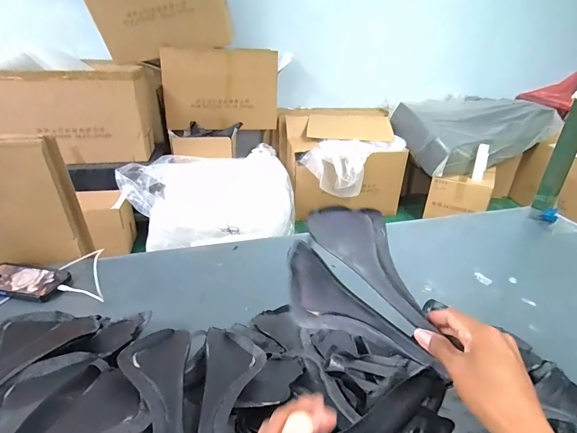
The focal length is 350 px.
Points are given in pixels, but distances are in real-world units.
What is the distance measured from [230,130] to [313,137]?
0.580 metres

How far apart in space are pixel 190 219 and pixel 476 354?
198.5 centimetres

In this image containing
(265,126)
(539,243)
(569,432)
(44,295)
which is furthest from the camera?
(265,126)

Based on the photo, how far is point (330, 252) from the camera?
42.9 centimetres

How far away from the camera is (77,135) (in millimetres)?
1895

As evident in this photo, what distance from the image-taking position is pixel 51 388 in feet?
1.192

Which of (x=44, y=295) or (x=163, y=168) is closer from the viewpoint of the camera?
(x=44, y=295)

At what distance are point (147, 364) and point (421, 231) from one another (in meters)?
0.724

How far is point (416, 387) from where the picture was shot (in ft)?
1.105

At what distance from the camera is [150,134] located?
7.187 feet

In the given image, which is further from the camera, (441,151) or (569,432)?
(441,151)

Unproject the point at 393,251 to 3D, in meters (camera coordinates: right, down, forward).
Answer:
(0.241, 0.080, 0.798)

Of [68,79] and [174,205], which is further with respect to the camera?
[174,205]

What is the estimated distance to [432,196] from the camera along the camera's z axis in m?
2.429

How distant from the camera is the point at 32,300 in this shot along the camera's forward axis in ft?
2.083

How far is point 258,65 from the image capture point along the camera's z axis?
2.336m

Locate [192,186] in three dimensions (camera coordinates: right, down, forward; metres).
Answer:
(-0.593, -0.185, 2.161)

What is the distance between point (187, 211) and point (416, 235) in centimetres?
156.3

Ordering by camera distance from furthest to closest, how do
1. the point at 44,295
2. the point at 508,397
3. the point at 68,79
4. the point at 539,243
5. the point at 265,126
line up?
1. the point at 265,126
2. the point at 68,79
3. the point at 539,243
4. the point at 44,295
5. the point at 508,397

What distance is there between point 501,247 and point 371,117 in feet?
6.443

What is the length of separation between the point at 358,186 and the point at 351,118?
1.930 ft

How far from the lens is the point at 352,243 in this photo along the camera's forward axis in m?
0.410

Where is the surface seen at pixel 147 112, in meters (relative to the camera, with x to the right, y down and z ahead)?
(-0.869, -0.641, 2.141)
